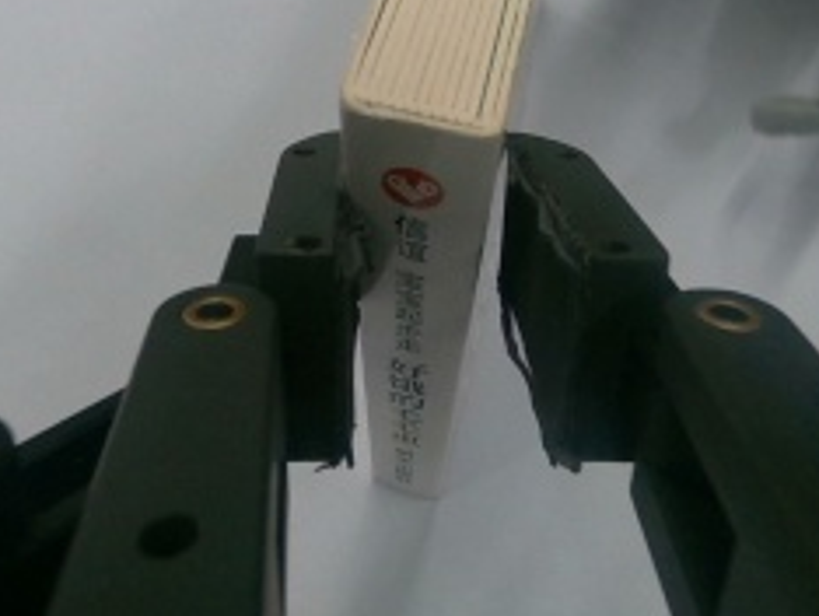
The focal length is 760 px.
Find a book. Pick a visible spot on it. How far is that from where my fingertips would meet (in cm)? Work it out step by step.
Where the fingertips would meet: pixel (449, 224), depth ≈ 11.2 cm
Book: pixel (463, 1), depth ≈ 8.7 cm
Forward = object depth - fingertip depth = 8.7 - 11.2 = -2.5 cm
Right of the fingertips ≈ -0.1 cm
Down from the fingertips ≈ -2.6 cm
Straight-line distance = √(forward² + right² + down²) = √((-2.5)² + (-0.1)² + (-2.6)²) = 3.6 cm
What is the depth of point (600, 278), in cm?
7.9
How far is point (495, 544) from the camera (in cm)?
17.1
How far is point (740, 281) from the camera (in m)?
0.21
